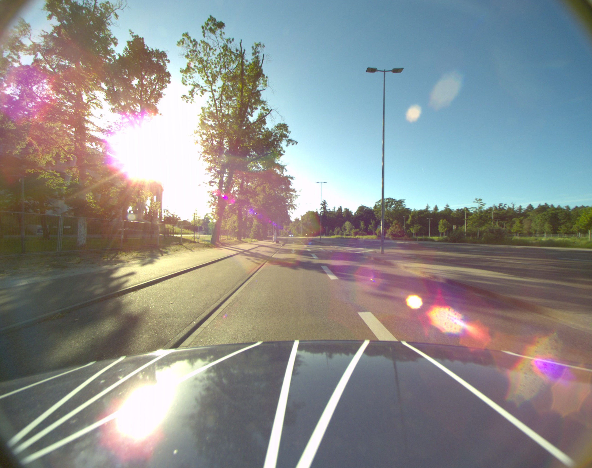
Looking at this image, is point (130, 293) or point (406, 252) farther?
point (406, 252)

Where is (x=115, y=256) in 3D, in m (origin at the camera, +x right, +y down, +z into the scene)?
(-10.06, 1.13, 11.52)

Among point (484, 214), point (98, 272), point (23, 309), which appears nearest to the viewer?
point (23, 309)

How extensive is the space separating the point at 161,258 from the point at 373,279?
11.0m

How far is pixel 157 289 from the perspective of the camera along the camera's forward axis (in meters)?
5.96

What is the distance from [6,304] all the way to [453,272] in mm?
12091

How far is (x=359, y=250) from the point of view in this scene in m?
18.8

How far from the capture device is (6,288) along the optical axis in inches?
210

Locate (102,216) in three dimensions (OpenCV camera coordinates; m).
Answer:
(-13.92, -1.39, 14.90)

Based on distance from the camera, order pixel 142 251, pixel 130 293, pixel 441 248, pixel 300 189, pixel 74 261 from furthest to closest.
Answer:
pixel 300 189, pixel 441 248, pixel 142 251, pixel 74 261, pixel 130 293

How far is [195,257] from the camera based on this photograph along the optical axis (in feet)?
40.5

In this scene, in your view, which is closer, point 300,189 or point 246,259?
point 246,259

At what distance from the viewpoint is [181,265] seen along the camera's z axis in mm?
9609

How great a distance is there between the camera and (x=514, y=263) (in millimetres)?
10196

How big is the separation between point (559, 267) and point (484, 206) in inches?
967

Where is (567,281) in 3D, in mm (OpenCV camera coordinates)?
(8548, 1432, 6575)

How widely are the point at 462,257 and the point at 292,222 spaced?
53.8 metres

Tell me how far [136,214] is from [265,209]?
2234 inches

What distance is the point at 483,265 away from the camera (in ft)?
32.6

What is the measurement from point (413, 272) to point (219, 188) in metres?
18.9

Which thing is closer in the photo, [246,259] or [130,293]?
[130,293]

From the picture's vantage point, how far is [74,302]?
454 centimetres

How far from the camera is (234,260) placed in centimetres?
1237
